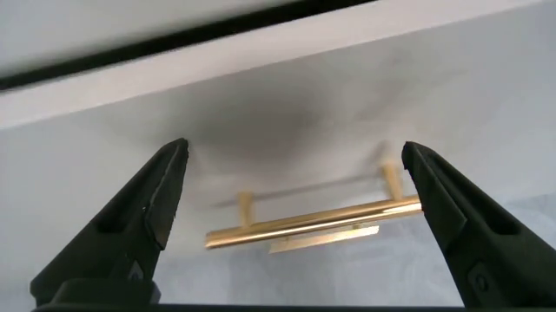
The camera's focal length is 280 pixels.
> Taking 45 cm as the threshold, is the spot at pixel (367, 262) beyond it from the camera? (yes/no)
yes
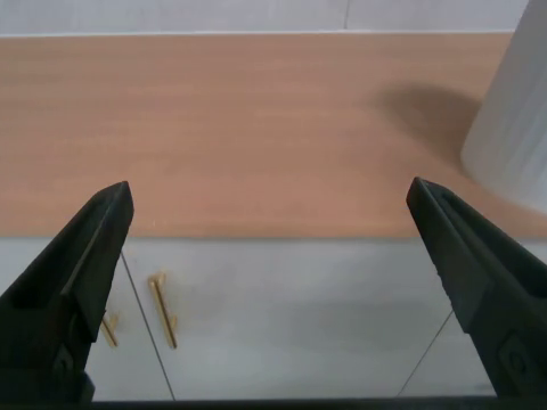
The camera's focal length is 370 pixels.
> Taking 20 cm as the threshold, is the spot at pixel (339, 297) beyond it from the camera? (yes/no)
yes
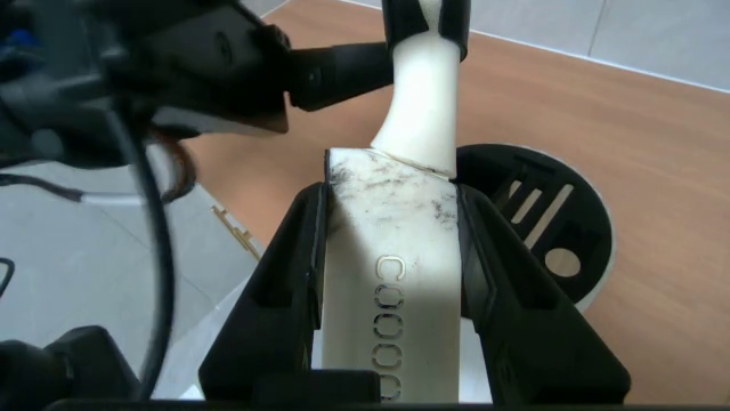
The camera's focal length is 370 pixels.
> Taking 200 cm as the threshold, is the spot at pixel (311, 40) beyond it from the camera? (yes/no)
no
